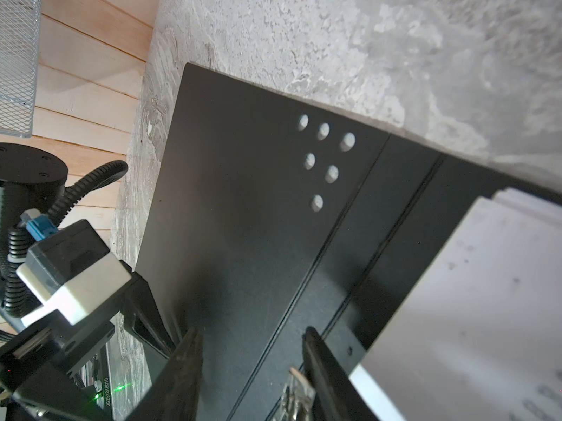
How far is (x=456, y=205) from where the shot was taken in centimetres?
8.5

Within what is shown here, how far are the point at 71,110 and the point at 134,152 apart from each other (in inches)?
6.25

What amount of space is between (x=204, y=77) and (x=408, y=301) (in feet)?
0.721

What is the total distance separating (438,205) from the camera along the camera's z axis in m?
0.088

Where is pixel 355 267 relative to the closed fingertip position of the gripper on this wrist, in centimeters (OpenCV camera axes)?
(4.4, -2.6, 1.1)

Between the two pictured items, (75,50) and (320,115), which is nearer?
(320,115)

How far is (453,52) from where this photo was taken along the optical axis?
0.291 feet

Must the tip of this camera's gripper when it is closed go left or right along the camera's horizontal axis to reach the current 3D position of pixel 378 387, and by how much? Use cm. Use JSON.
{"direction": "right", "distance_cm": 5.0}

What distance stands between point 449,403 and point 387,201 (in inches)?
2.48

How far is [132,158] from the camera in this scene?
0.374 metres

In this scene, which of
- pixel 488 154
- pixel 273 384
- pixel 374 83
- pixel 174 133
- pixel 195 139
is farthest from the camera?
pixel 174 133

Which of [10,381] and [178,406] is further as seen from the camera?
[10,381]

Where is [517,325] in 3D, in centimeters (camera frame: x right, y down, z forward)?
(6.4, 2.9, 7.4)

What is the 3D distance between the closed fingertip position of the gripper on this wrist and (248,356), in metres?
0.065

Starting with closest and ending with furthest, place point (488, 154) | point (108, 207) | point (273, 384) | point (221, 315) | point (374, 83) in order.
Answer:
point (488, 154) → point (374, 83) → point (273, 384) → point (221, 315) → point (108, 207)

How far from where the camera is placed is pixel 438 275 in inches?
3.39

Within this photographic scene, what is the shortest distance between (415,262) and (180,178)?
21.3 cm

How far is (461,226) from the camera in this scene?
0.273 feet

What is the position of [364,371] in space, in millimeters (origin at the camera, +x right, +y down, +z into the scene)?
(32, 60, 100)

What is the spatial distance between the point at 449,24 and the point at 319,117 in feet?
0.176

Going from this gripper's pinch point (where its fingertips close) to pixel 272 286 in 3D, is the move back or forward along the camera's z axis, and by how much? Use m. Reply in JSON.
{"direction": "forward", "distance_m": 0.043}

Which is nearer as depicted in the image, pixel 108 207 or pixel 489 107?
pixel 489 107

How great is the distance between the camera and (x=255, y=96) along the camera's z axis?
6.16 inches

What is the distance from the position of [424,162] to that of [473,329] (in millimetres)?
51

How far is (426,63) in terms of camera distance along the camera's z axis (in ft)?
0.307

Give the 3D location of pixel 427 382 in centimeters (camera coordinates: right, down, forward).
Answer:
(4.8, 5.3, 8.6)

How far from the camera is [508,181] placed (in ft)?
0.253
